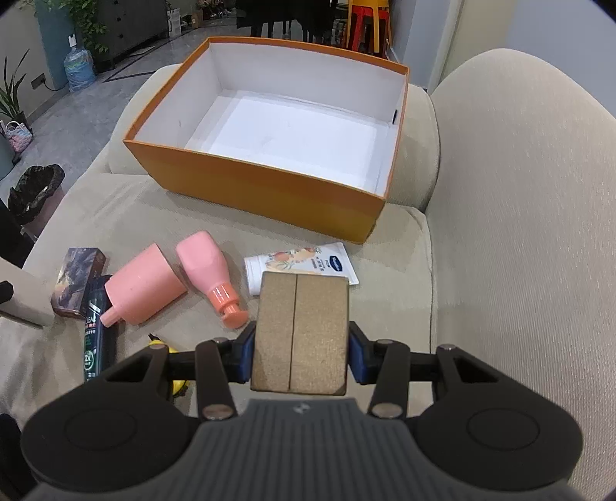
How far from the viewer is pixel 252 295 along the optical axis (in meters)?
0.290

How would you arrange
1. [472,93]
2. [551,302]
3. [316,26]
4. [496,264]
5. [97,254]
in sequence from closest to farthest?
[551,302], [496,264], [97,254], [472,93], [316,26]

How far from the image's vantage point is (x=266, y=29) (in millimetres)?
2207

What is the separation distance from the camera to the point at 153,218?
0.341 metres

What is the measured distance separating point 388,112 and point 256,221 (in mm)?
252

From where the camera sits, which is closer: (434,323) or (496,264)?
(496,264)

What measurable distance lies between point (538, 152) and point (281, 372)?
1.029 feet

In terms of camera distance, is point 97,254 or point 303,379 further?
point 97,254

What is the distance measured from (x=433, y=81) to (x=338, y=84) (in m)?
1.578

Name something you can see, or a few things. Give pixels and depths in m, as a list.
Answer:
- open orange box [262,185]: 0.278 m
- dark carton [79,281]: 0.258 m
- white tube [304,262]: 0.294 m
- green bottle [94,335]: 0.223 m
- brown cork block [302,328]: 0.116 m
- pink pump bottle [210,270]: 0.264 m

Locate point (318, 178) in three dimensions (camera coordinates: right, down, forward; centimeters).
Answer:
(1.0, -7.2, 24.0)

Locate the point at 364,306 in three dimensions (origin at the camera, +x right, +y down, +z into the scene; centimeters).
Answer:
(6.1, 4.6, 30.3)

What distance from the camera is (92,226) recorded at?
0.329m

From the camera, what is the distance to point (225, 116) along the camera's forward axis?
1.308ft

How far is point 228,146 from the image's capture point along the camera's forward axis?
38.0 centimetres

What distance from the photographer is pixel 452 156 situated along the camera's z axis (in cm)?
37.2

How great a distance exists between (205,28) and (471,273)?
13.423ft

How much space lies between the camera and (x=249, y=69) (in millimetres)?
361
